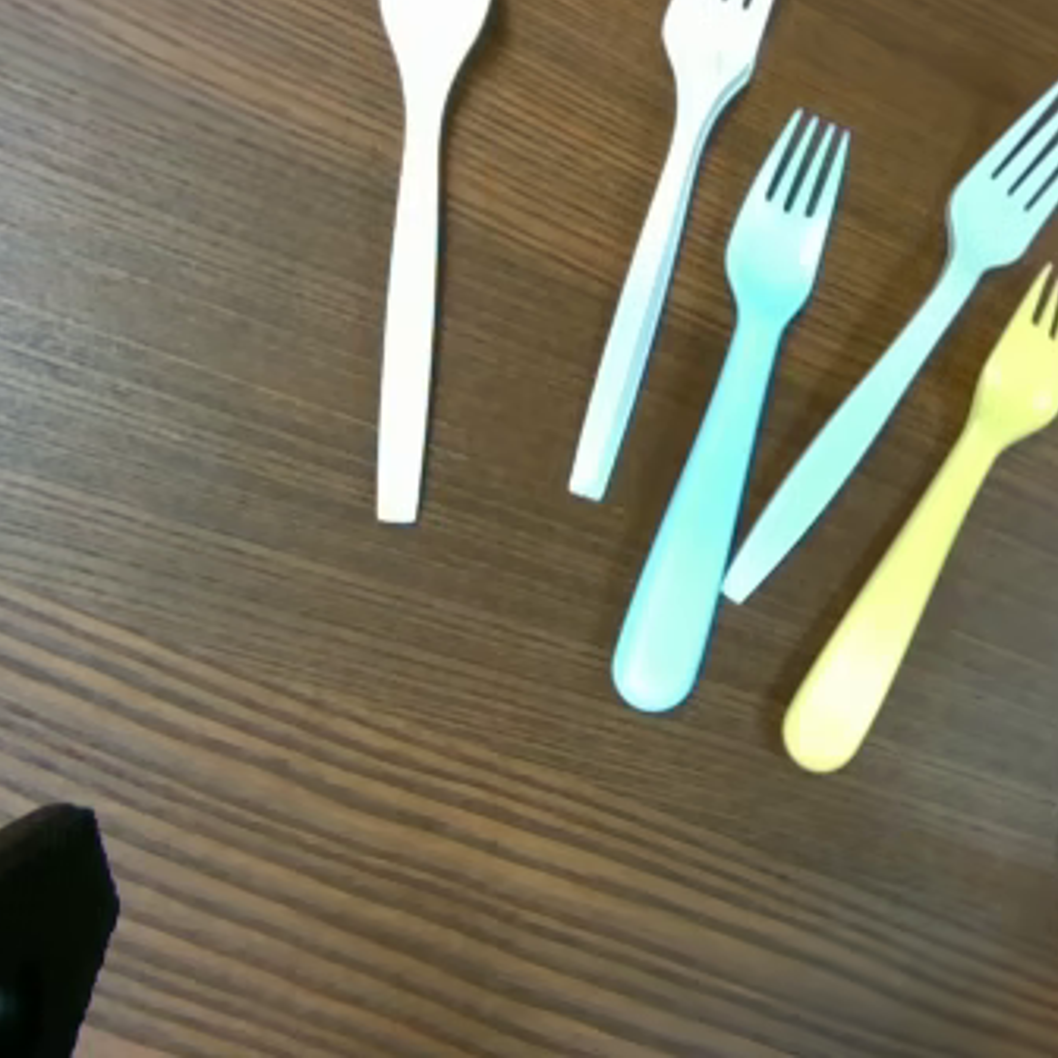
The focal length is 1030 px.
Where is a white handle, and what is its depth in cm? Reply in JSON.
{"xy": [637, 319], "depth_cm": 26.2}
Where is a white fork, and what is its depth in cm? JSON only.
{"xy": [432, 1], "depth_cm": 24.6}
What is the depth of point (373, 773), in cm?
24.3
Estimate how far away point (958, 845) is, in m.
0.280
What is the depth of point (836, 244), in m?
0.283
